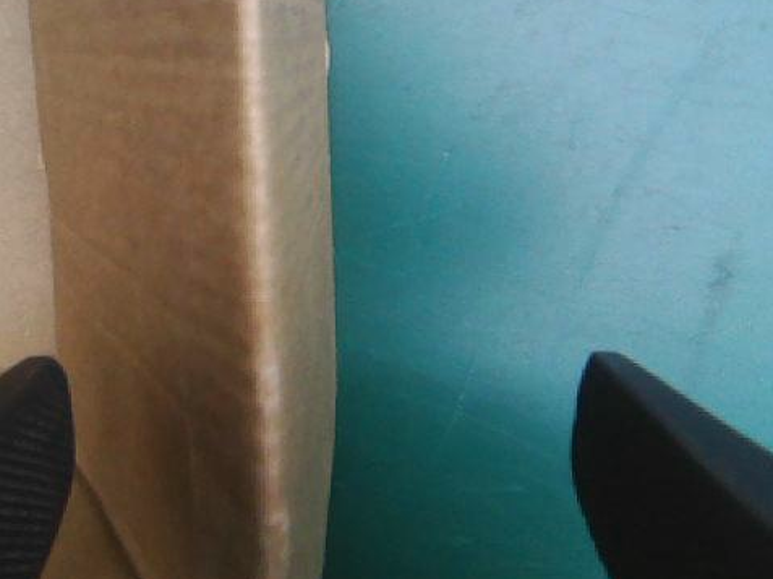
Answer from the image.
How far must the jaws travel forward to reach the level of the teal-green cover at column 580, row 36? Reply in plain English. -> The forward distance from the fingertips along the tool axis to the teal-green cover at column 580, row 36 is 8.4cm.
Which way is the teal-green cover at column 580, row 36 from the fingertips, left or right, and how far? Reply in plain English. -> I need to move sideways to line up with the teal-green cover at column 580, row 36, and the move is 6.1cm right.
